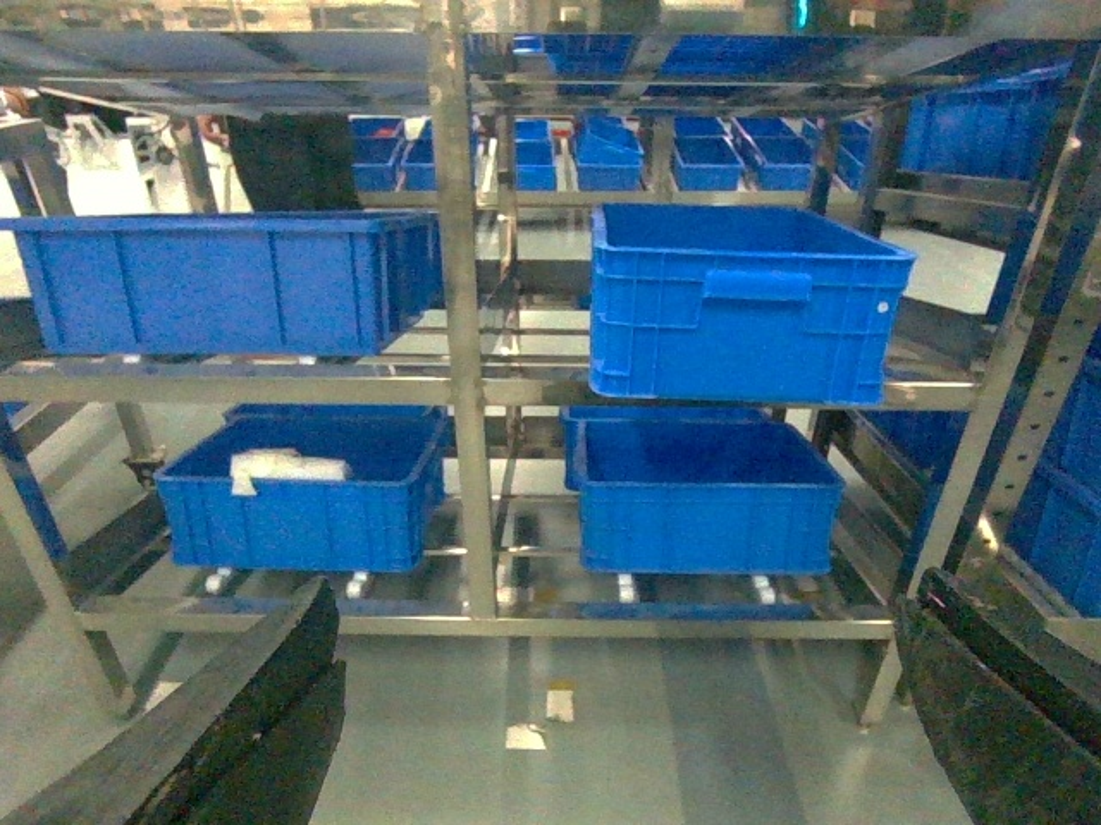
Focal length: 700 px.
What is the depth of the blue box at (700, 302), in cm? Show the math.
True size ≈ 30.8 cm
Edges: (594, 300), (894, 307)
Size in pixels = sqrt((894 - 594)^2 + (307 - 300)^2) = 300 px
Distance from the camera = focal length * true size / size in pixels = 700 * 30.8 / 300 = 71.9 cm
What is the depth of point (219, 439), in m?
1.28
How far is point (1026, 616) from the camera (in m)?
0.96
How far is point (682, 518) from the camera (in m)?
1.12
